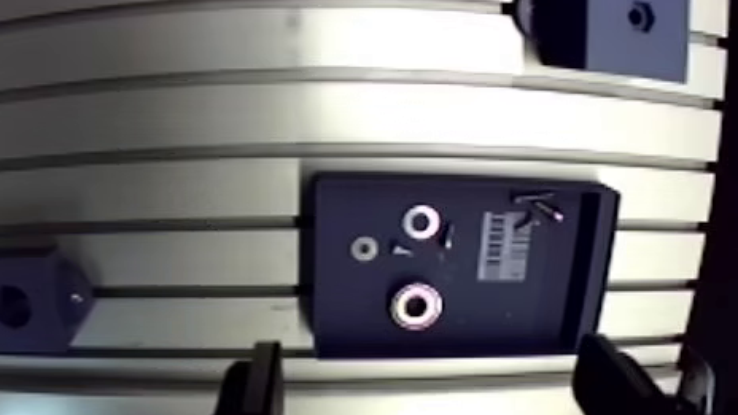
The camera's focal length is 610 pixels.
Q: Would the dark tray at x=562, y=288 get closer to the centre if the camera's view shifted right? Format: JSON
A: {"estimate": "yes"}
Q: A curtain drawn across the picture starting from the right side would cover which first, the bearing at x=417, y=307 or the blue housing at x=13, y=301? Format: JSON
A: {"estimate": "the bearing"}
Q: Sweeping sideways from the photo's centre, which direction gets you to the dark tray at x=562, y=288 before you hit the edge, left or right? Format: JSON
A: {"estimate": "right"}
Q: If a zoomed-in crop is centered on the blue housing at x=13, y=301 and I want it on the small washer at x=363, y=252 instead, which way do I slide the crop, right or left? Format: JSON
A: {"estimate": "right"}
